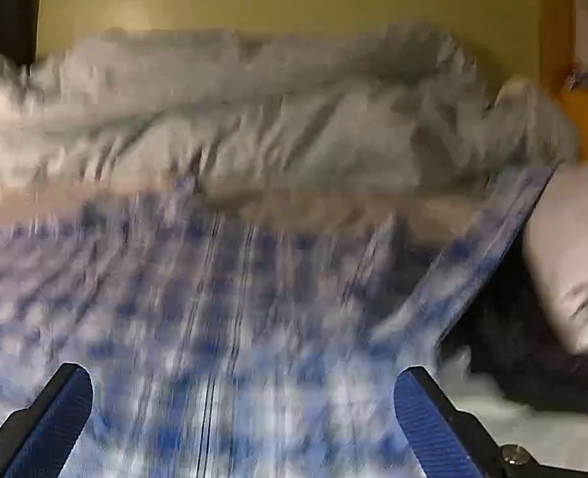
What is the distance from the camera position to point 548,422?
232mm

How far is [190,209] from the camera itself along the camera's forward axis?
1.655 feet

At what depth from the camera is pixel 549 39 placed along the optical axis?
909mm

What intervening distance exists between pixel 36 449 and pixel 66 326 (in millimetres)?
283

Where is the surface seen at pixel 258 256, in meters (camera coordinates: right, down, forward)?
(-0.039, 0.019, 0.445)

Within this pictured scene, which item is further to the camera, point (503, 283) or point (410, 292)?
point (410, 292)

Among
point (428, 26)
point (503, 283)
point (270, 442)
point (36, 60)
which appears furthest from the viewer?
point (36, 60)

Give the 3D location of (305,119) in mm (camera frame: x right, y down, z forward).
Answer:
(22, -201, 654)

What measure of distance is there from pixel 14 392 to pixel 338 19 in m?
1.025

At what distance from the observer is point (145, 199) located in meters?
0.574

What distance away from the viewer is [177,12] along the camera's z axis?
89.6cm

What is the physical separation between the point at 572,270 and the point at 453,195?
1.565 ft

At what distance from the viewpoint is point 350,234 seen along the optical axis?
1.651ft

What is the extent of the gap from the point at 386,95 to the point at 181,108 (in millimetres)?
361

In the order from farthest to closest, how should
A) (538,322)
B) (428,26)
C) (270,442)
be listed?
(428,26) > (538,322) > (270,442)

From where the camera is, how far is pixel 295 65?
679 mm

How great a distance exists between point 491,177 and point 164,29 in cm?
86.5

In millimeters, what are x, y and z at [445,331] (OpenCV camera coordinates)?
(105, 62, 257)

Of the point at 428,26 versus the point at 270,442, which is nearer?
the point at 270,442

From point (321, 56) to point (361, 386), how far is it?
61.4cm

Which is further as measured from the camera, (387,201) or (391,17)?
(391,17)

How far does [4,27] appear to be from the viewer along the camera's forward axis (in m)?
0.814

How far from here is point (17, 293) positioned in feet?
1.147
